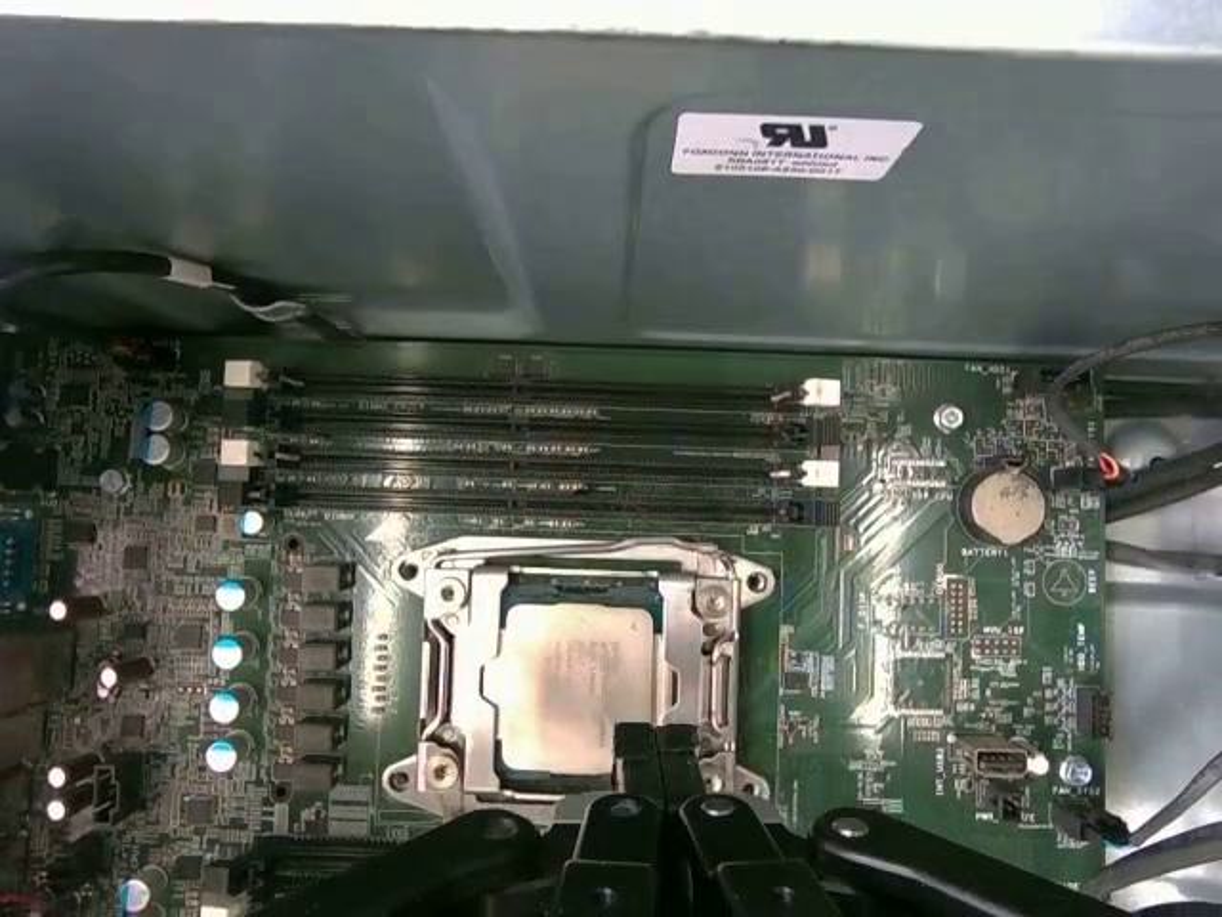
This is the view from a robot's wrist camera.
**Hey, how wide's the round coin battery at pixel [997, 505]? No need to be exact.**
~2 centimeters

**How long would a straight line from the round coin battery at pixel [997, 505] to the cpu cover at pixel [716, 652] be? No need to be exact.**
~8 centimeters

